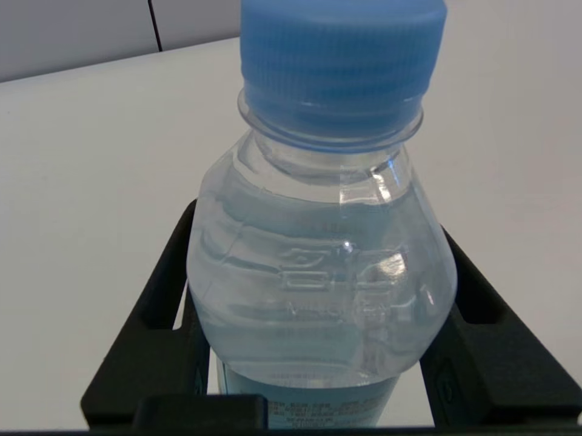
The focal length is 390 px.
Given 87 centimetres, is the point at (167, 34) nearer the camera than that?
yes

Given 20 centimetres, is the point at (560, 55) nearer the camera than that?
no

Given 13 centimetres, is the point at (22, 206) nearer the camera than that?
no

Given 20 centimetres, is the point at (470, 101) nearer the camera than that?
no

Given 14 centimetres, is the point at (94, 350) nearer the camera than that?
no

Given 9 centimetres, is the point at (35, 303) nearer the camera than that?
no

